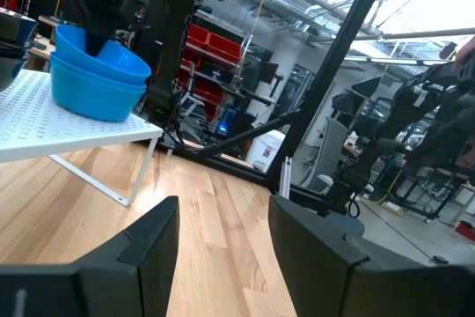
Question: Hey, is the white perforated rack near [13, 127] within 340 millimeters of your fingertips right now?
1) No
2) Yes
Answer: 2)

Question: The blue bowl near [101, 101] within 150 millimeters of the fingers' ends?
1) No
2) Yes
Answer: 1)

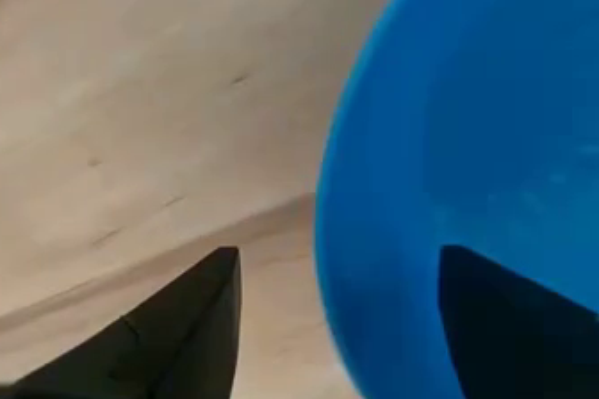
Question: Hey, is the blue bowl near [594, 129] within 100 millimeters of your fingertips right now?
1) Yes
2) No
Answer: 1)

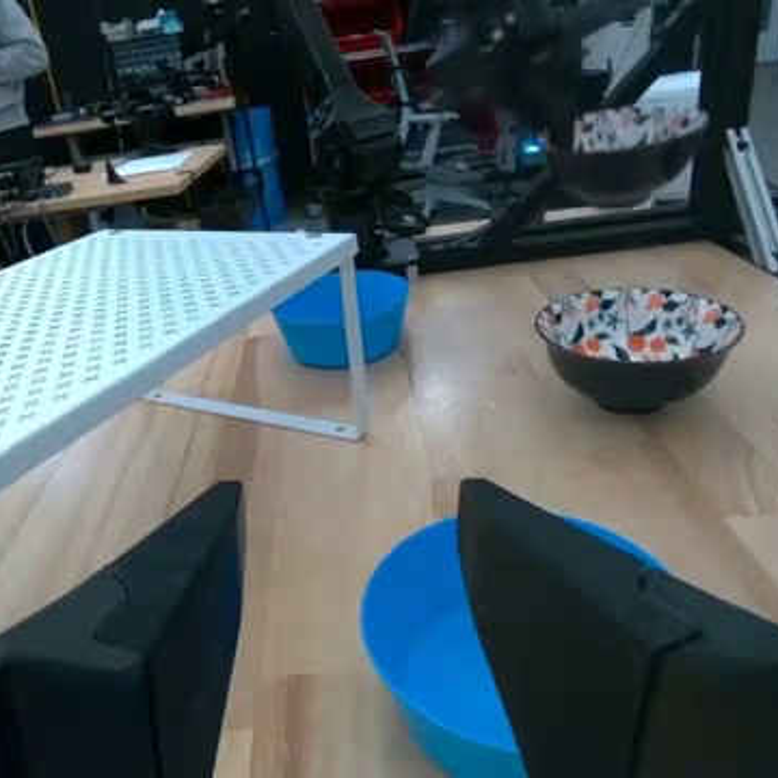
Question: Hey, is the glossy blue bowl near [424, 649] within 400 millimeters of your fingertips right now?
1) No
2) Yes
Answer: 2)

